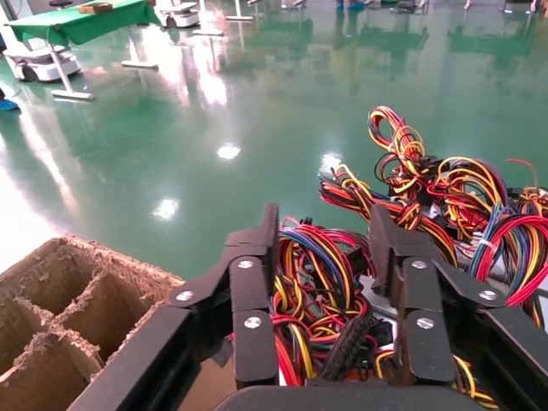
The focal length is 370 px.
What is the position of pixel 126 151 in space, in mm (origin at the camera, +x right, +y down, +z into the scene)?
(-1069, -389, 2802)

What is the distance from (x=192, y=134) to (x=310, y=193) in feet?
4.00

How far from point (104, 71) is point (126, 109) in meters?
1.31

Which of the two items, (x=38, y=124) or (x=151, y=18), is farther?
(x=151, y=18)

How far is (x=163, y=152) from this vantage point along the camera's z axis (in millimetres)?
2732

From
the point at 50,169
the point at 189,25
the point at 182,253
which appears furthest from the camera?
the point at 189,25

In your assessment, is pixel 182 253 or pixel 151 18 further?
pixel 151 18

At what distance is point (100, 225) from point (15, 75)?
324.5 centimetres

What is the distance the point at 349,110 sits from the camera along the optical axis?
2.98 m

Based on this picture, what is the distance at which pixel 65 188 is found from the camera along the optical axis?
8.153ft

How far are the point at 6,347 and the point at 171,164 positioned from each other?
2179mm

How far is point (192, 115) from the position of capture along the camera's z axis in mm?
3209

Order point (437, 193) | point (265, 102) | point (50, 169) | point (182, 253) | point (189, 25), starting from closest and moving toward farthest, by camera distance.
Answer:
point (437, 193), point (182, 253), point (50, 169), point (265, 102), point (189, 25)

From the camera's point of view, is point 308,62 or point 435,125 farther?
point 308,62

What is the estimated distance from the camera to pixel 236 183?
2319 millimetres

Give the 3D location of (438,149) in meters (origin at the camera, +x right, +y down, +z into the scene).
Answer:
(1.164, -0.396, 2.556)

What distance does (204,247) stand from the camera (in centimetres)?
191.4

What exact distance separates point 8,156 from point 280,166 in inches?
82.21

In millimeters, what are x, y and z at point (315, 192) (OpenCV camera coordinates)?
(246, -77, 2173)

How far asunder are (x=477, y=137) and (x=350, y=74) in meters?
1.44

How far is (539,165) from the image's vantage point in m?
2.26

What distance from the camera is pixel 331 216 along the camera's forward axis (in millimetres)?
1988

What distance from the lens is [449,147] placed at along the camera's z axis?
2552mm
